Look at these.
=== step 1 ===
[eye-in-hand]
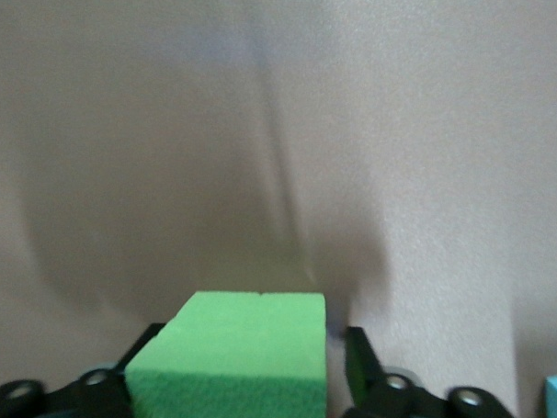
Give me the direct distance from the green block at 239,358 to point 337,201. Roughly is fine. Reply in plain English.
distance from the green block at 239,358 to point 337,201 is roughly 7 centimeters
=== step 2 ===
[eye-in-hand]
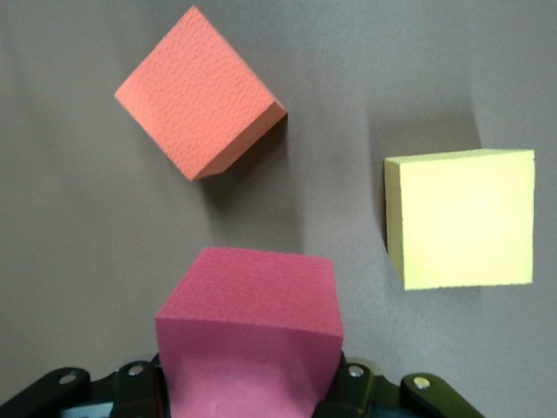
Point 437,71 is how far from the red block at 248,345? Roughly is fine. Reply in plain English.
Taking depth into account, the red block at 248,345 and point 437,71 are 19 centimeters apart.
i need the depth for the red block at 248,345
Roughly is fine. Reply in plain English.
From the viewpoint of this photo, the red block at 248,345 is 11 centimeters away.
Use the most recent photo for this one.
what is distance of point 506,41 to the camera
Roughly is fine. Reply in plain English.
The distance between the lens and point 506,41 is 21 centimeters.
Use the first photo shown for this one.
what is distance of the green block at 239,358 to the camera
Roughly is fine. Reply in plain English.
The distance between the lens and the green block at 239,358 is 10 centimeters.
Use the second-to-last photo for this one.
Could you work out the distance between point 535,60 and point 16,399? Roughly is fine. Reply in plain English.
The segment joining point 535,60 and point 16,399 has a length of 20 centimeters.
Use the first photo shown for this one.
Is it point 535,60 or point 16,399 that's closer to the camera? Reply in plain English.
Measured from the camera, the closer of point 535,60 and point 16,399 is point 16,399.
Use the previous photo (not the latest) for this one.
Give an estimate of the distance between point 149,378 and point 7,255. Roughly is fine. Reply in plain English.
Measured in 3D, the distance from point 149,378 to point 7,255 is 11 centimeters.
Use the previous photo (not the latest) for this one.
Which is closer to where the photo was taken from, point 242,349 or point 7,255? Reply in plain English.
Comparing point 242,349 with point 7,255, the nearer to the camera is point 242,349.
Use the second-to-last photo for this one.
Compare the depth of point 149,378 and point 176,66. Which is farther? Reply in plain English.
Comparing point 149,378 with point 176,66, the object at greater depth is point 176,66.
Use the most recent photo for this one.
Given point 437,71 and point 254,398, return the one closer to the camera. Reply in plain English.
Of point 437,71 and point 254,398, the shallower in depth is point 254,398.
